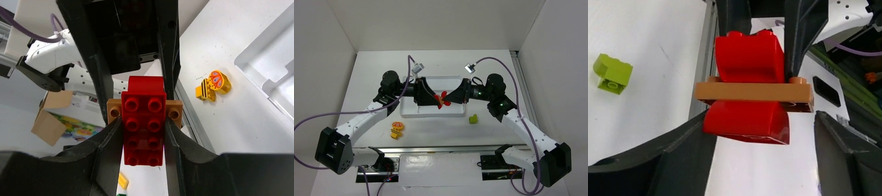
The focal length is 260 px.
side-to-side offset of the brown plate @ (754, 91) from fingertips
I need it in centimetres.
left: 0.4
